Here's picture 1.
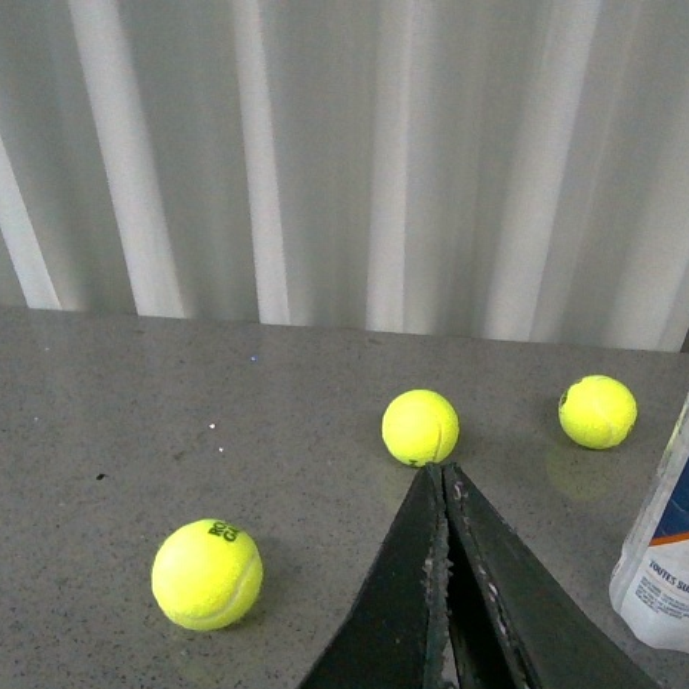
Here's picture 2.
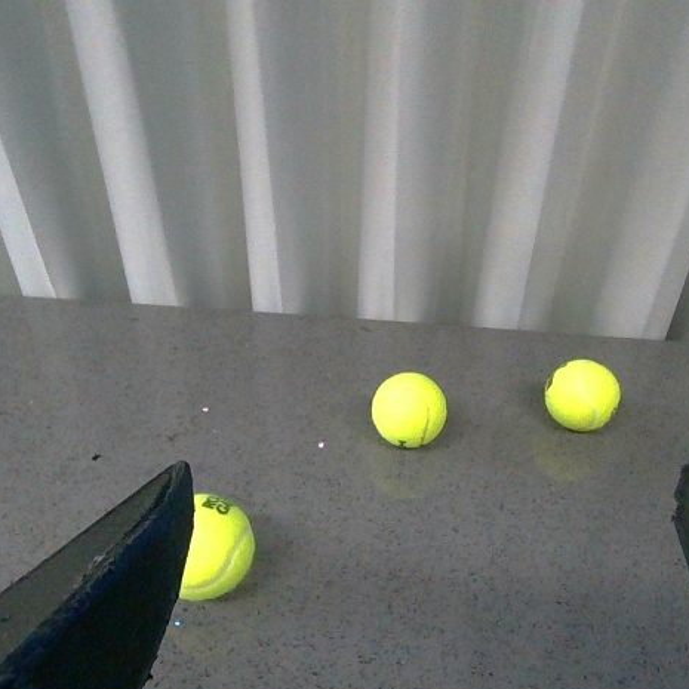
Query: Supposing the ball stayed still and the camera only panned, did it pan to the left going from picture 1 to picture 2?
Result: Yes
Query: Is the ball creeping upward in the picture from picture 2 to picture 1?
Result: No
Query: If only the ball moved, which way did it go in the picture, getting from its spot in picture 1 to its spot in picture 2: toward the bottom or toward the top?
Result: Toward the top
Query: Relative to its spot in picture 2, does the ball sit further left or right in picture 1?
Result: Left
